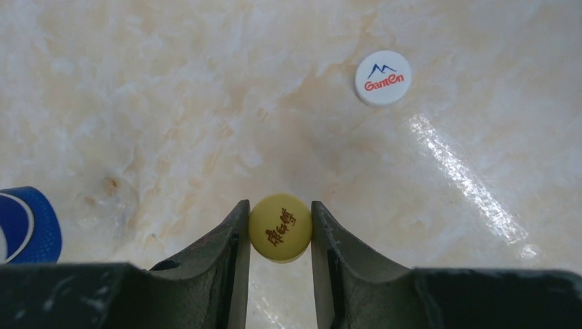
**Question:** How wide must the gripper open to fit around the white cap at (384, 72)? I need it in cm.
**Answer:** 3.1 centimetres.

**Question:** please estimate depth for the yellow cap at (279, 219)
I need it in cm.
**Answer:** 13.3 centimetres.

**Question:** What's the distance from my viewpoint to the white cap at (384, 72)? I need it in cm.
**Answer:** 16.7 centimetres.

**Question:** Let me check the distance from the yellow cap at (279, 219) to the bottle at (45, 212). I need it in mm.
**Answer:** 142 millimetres.

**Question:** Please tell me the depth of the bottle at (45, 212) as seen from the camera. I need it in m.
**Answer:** 0.170 metres.

